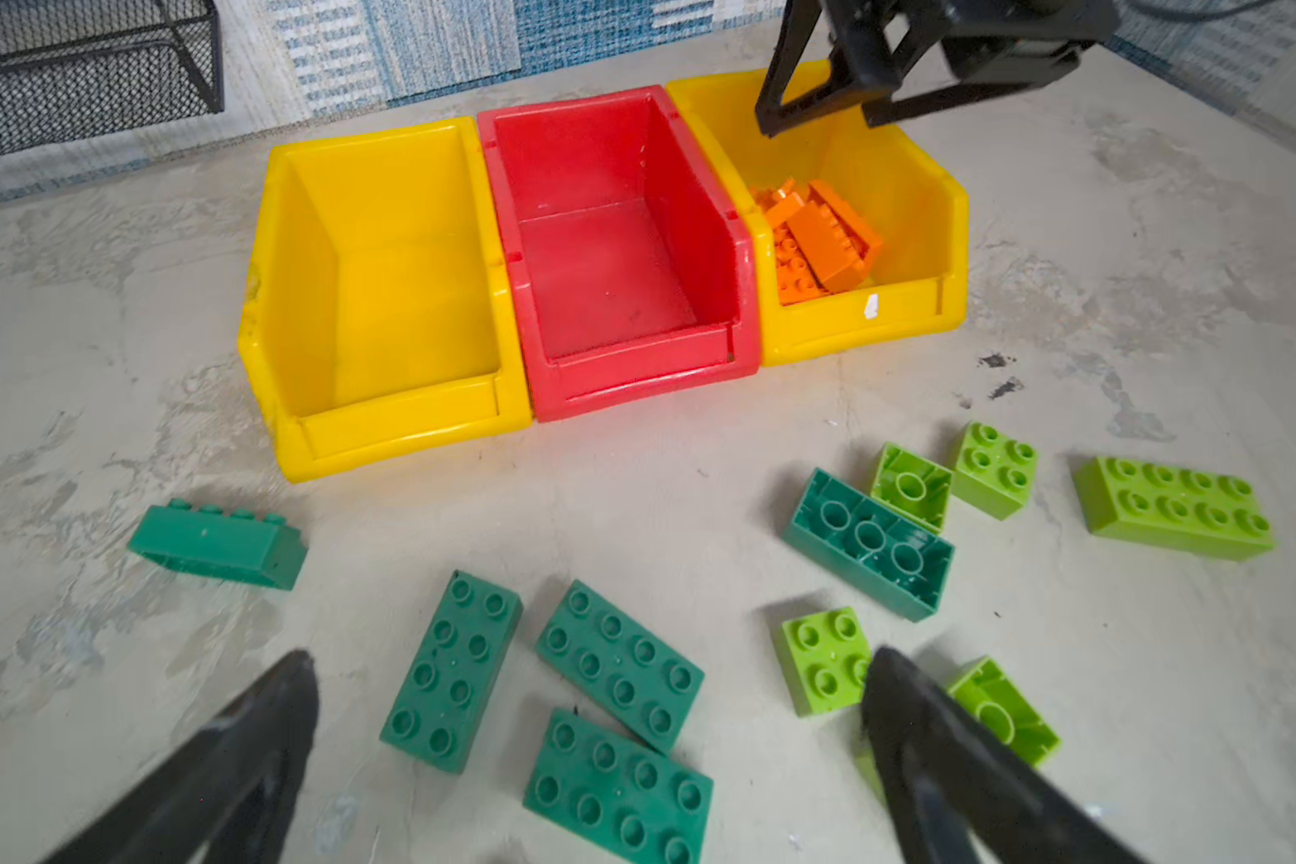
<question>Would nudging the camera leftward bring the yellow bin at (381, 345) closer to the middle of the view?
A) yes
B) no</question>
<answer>A) yes</answer>
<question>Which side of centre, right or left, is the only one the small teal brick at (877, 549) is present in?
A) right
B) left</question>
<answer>A) right</answer>
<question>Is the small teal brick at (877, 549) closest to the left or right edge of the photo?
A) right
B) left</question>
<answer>A) right</answer>
